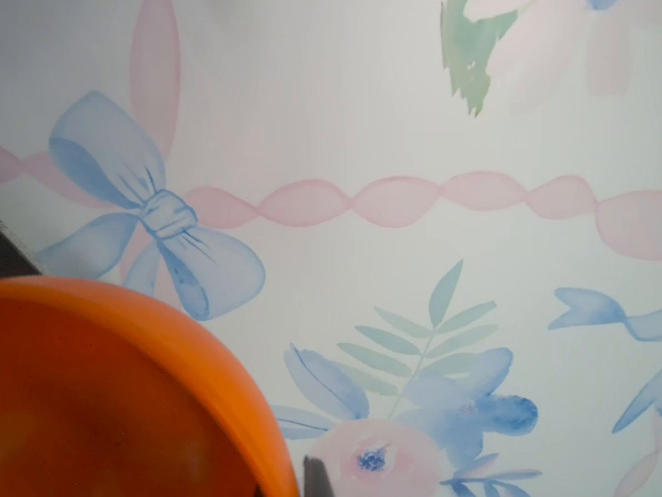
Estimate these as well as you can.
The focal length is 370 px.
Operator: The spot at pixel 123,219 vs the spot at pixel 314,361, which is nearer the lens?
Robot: The spot at pixel 123,219.
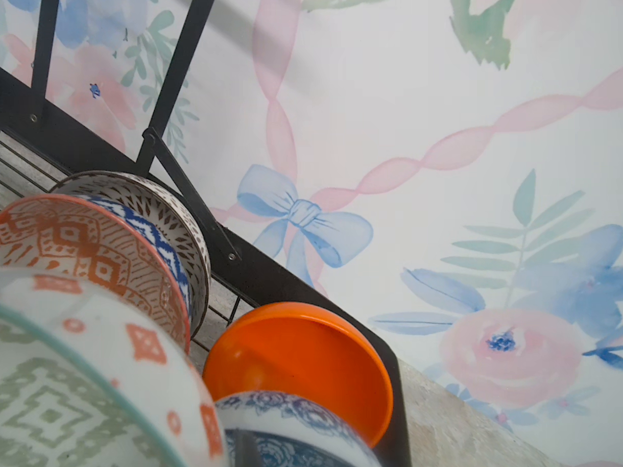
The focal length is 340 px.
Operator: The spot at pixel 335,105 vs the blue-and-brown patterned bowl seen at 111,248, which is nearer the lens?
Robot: The blue-and-brown patterned bowl seen at 111,248.
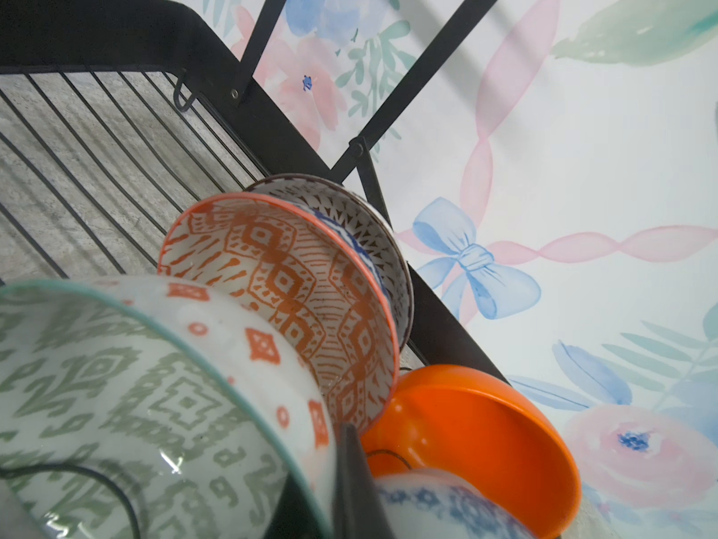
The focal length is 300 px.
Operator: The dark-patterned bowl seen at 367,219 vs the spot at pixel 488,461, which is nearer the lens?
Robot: The dark-patterned bowl seen at 367,219.
